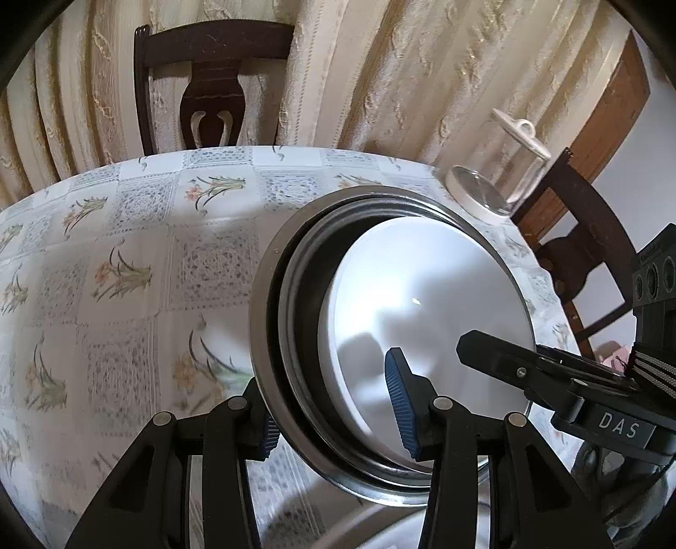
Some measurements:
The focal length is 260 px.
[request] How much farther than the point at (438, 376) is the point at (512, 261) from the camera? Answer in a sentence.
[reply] My estimate is 228 millimeters.
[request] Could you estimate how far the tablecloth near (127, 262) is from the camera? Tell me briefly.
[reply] Estimated at 200 millimeters.
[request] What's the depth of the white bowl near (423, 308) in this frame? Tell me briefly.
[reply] Depth: 153 millimeters.
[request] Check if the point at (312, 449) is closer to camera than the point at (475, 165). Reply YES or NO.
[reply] YES.
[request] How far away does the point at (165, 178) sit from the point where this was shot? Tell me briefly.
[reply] Maybe 267 millimeters.
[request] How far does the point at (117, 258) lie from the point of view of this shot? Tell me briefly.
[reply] 198 millimeters, roughly.
